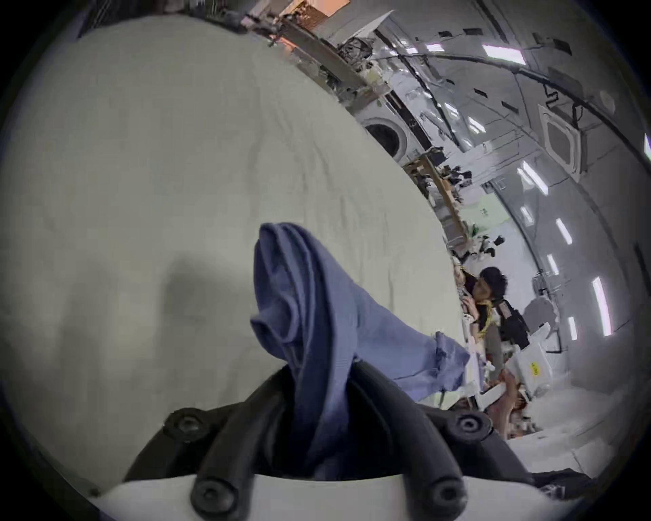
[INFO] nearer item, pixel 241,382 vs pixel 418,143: pixel 241,382
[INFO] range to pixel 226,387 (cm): 11.6
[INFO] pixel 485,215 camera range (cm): 405.2
